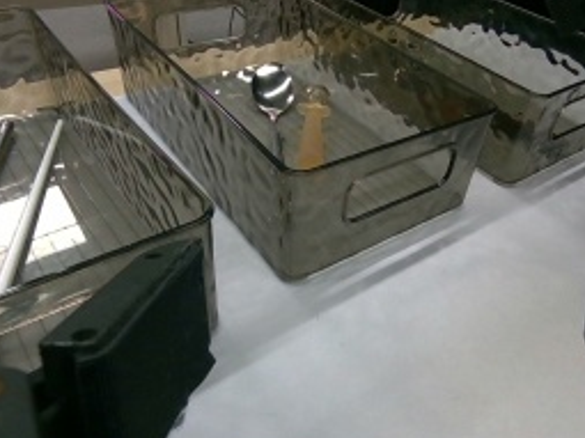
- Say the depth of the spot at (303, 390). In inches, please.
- 9.0 inches
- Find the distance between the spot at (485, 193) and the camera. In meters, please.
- 0.353 meters
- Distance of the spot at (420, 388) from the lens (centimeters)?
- 23.0 centimeters
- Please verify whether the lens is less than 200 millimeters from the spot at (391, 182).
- no
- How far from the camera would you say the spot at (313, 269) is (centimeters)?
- 28.3 centimeters
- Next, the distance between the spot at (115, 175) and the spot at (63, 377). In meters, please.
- 0.274 meters
